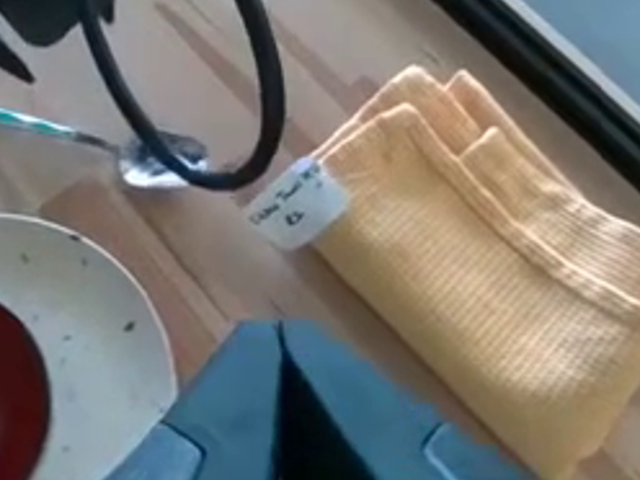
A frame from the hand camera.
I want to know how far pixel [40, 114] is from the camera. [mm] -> Roughly 476mm from the viewpoint.
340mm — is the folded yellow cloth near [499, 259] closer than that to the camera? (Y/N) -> N
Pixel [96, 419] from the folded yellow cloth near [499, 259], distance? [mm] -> Approximately 221mm.
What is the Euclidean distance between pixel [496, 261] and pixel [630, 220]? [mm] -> ~95mm
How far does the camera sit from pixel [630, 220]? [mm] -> Depth: 494mm.
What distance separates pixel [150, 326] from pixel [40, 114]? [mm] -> Just about 148mm.
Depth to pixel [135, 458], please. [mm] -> It's 67mm away.
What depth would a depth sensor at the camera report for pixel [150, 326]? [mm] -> About 433mm from the camera.
